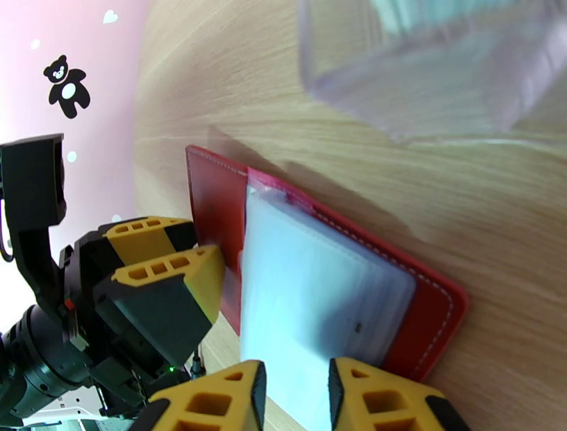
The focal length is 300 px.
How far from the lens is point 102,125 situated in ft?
1.57

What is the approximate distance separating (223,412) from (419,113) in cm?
9.7

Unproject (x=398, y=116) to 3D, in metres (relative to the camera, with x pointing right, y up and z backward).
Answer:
(0.028, 0.029, -0.073)

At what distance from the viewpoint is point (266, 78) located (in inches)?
4.68

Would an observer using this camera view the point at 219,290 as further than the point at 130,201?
No

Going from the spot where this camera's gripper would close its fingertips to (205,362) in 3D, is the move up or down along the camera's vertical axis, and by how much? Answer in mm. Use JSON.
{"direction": "down", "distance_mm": 91}

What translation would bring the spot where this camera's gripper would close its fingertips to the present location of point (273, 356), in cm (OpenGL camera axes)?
(-1.1, -1.1, -3.4)

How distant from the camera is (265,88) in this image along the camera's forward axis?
0.395 feet

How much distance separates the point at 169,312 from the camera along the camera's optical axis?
0.427 feet

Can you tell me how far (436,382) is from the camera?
0.235 feet

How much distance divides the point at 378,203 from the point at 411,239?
0.01m

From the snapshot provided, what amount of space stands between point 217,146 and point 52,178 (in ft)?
0.32

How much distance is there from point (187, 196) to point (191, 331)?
0.12 meters

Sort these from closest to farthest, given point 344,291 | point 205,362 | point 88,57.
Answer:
point 344,291, point 205,362, point 88,57

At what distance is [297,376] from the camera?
11.4 cm

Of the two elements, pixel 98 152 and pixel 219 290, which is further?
pixel 98 152

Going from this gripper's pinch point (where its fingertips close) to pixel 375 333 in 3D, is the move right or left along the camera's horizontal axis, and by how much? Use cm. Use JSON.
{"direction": "right", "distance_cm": 2.2}

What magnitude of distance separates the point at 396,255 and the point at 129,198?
610mm

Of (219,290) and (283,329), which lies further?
(219,290)

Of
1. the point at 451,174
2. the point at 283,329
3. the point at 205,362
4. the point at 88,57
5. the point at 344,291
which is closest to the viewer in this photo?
the point at 451,174

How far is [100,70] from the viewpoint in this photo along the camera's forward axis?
1.427 feet

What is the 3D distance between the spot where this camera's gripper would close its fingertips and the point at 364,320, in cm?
2.8

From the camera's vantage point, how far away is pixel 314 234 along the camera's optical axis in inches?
3.69

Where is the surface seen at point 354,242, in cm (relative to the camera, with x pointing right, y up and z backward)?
(1.8, -0.6, -8.7)

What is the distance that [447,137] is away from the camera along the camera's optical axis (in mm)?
63

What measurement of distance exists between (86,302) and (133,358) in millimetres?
40

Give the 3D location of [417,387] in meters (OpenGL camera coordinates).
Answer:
(0.033, -0.044, -0.065)
